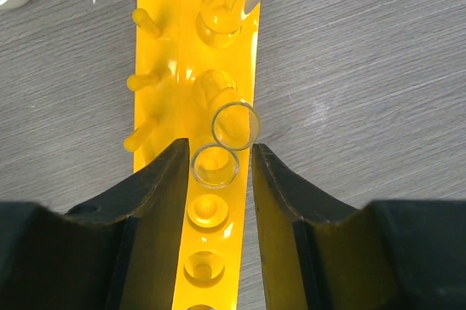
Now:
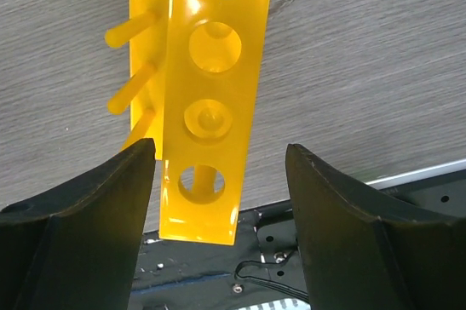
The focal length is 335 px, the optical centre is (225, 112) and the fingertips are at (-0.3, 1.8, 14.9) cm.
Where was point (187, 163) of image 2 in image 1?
[188, 304]
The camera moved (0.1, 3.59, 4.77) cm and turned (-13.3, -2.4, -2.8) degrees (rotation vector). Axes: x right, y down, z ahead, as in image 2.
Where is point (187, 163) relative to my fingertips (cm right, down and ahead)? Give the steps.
Match in image 1: (188, 304)
Lens distortion: small
Corrected for the turn = (188, 304) rotated by (13.3, 2.4, 2.8) degrees = (198, 209)
Disparity in y = 209 - 163 = 46 px
Pixels from centre = 209 - 112 = 97 px
Depth = (focal length · move down - pixels from centre · move ahead) / disparity = (335 · 3.59 - 97 · 4.77) / 46 = (1202.65 - 462.69) / 46 = 739.96 / 46 = 16.1 cm
Right of the camera = (x - centre x) · depth / focal length = (187 - 225) · 16.1 / 335 = -1.8 cm
Down from the camera = (y - centre y) · depth / focal length = (163 - 112) · 16.1 / 335 = 2.5 cm
From the fingertips = (right, down, depth) - fingertips = (-1.8, 2.5, 16.1) - (-0.3, 1.8, 14.9) = (-1.5, 0.7, 1.2) cm
Is that point where the fingertips would close? maybe
